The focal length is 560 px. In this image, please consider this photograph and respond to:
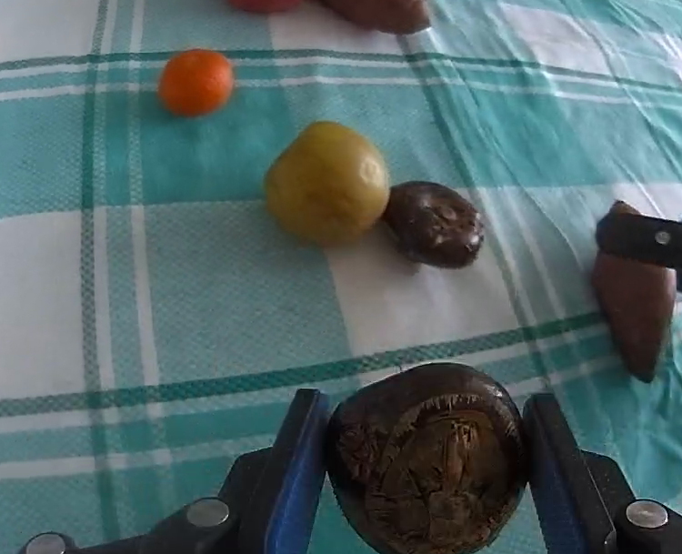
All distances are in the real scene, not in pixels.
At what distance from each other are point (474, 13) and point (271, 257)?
0.247 m

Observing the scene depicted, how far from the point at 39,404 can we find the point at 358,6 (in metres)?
0.259

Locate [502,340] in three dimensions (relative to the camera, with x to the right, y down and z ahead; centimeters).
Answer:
(6.8, 2.7, 22.9)

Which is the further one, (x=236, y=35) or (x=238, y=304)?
(x=236, y=35)

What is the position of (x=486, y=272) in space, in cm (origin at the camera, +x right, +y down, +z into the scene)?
(6.5, -0.2, 24.5)

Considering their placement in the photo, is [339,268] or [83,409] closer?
[83,409]

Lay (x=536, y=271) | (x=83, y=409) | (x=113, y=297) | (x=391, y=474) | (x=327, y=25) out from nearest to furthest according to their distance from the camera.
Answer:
1. (x=391, y=474)
2. (x=83, y=409)
3. (x=113, y=297)
4. (x=536, y=271)
5. (x=327, y=25)

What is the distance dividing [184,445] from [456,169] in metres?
0.181

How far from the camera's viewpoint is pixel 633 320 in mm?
232

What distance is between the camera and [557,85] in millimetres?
334

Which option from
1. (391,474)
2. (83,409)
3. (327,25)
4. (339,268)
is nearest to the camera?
(391,474)

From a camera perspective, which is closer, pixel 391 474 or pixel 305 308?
pixel 391 474

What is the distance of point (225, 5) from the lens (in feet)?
0.970

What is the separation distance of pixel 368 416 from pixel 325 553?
0.092 m

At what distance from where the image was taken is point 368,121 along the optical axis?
27.2 cm

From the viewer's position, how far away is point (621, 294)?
23.6 centimetres

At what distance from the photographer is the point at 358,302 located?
0.734 ft

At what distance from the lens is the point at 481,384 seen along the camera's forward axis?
11.0cm

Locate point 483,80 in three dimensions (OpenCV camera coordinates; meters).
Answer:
(0.083, -0.117, 0.312)

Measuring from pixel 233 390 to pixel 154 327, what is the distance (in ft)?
0.124

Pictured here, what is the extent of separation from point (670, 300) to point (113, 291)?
0.791ft

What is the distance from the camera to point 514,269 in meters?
0.249

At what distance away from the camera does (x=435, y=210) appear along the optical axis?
0.740 ft
